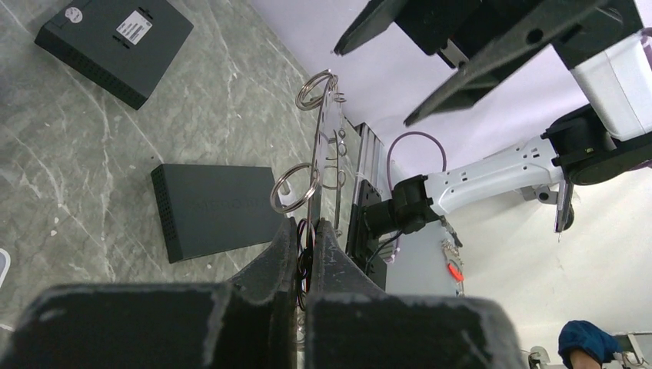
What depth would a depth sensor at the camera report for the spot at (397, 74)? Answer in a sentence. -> The depth is 744 mm.
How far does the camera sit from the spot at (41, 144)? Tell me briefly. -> Maybe 281 mm.
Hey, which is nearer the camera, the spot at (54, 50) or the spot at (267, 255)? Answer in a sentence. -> The spot at (267, 255) is closer.
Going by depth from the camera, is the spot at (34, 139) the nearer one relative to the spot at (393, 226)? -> yes
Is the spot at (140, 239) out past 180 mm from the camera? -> yes
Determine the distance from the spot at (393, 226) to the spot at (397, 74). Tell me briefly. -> Just about 349 mm.
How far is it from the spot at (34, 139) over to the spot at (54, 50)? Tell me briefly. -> approx 94 mm
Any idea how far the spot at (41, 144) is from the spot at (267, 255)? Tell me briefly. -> Straight line: 295 mm.
